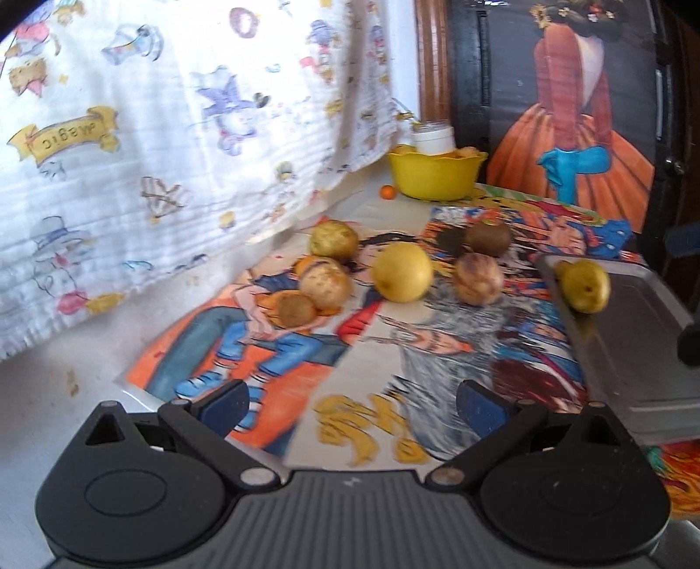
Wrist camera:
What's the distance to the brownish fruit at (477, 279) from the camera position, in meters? 0.275
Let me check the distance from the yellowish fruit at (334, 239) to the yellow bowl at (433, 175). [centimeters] 32.1
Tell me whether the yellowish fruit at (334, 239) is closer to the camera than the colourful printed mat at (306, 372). no
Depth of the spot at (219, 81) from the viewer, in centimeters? 18.6
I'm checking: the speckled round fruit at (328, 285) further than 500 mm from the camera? no
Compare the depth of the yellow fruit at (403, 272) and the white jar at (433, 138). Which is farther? white jar
